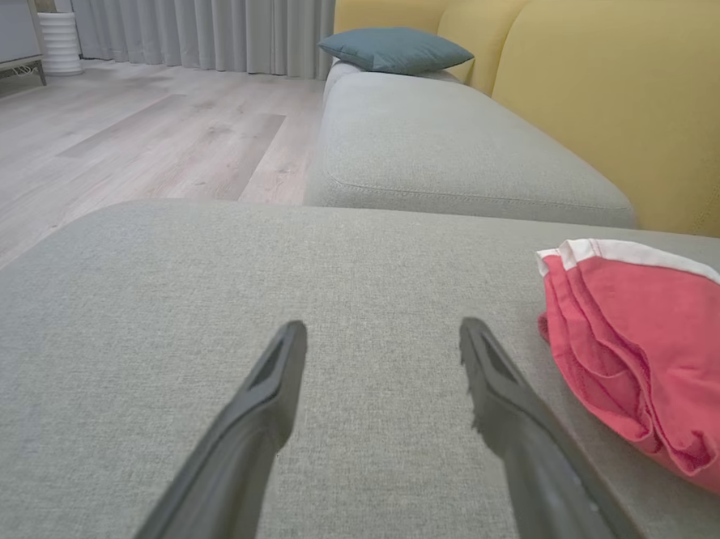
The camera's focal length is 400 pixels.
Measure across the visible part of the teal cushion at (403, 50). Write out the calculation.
Real span ≈ 65.1 cm
Edge pixels: (320, 42), (472, 58)
Span in pixels = sqrt((472 - 320)^2 + (58 - 42)^2) = 153 px
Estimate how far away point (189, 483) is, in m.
0.061
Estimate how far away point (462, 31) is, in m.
1.870
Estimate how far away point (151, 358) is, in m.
0.228
